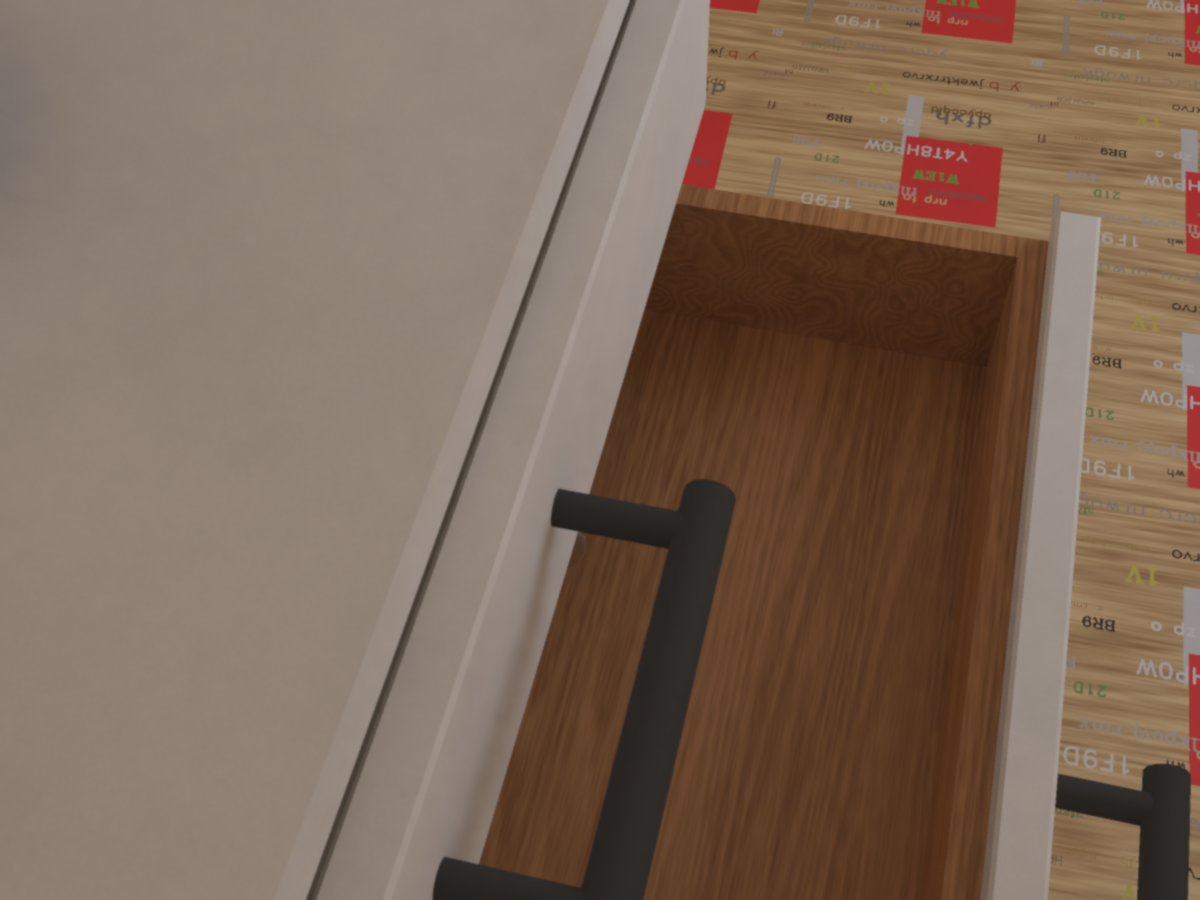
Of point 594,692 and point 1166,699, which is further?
point 1166,699

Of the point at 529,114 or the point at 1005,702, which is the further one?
the point at 1005,702

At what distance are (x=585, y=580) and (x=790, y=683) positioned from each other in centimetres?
6.4

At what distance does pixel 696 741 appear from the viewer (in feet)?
1.332

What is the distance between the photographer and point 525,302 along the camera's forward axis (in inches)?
12.25

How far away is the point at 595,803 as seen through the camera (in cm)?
39.6

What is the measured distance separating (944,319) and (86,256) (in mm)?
261

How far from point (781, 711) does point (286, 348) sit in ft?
0.613

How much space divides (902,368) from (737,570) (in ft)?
0.294

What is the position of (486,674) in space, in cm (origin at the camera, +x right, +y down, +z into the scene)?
(-2.0, 4.0, 28.0)

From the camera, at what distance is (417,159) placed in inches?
12.21

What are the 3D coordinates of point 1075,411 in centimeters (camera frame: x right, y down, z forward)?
(11.9, -1.0, 39.1)

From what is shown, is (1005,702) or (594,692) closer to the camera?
(1005,702)

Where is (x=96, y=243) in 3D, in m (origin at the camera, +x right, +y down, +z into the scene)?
(-0.096, -0.040, 0.299)

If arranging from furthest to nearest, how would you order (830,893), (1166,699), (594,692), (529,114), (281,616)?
(1166,699) → (594,692) → (830,893) → (529,114) → (281,616)

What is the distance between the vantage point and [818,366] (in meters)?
0.478

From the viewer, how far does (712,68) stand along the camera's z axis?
946mm

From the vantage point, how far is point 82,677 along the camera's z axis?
24.4 centimetres

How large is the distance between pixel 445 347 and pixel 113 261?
0.068 m

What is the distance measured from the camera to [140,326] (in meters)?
0.286

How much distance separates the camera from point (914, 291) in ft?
1.501

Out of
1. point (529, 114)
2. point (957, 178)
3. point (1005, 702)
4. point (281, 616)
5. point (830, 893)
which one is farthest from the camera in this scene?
point (957, 178)

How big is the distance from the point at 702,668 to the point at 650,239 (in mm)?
118
